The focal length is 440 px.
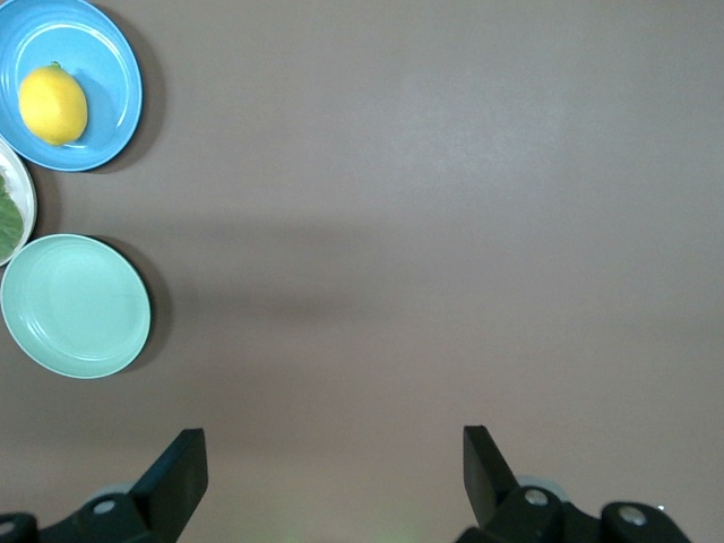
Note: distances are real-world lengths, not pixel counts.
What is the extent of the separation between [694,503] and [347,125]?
716 millimetres

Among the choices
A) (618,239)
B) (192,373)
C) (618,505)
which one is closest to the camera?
(618,505)

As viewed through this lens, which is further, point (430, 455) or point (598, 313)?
point (430, 455)

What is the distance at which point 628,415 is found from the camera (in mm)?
599

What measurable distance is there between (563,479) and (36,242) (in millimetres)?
781

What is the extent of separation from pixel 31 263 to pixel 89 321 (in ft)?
0.338

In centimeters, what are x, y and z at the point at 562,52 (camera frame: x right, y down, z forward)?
(23.2, -25.8, 50.8)

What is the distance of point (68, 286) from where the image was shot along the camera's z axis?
1.899 ft

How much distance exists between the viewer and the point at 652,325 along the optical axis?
1.875 feet

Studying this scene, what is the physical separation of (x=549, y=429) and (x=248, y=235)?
48.9cm

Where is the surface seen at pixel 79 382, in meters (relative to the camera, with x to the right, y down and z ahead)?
(-0.406, 0.156, 0.618)

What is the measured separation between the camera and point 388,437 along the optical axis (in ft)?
2.029

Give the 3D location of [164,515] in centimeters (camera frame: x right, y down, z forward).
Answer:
(-5.4, 6.6, 11.8)

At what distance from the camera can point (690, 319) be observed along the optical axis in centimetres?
56.8

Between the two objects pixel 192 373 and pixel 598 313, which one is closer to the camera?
pixel 598 313

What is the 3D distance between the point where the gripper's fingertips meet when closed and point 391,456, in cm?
50.5

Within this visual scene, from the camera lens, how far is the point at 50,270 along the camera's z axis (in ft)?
1.876

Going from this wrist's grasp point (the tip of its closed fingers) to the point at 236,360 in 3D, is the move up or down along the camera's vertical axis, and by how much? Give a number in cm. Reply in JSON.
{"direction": "down", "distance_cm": 6.0}

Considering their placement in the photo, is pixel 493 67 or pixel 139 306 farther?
pixel 139 306

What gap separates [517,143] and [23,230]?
2.086ft

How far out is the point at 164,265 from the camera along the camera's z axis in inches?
22.75

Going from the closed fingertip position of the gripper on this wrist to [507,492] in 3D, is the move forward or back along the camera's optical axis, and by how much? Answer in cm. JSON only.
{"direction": "back", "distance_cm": 5.2}

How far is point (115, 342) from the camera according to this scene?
23.32 inches

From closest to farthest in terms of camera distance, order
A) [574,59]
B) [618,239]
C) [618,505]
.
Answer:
[618,505] → [574,59] → [618,239]

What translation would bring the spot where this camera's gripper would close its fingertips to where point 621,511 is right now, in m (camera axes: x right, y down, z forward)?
(0.068, -0.007, -0.067)

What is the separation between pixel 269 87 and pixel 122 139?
0.191 m

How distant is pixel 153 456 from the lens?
0.638 metres
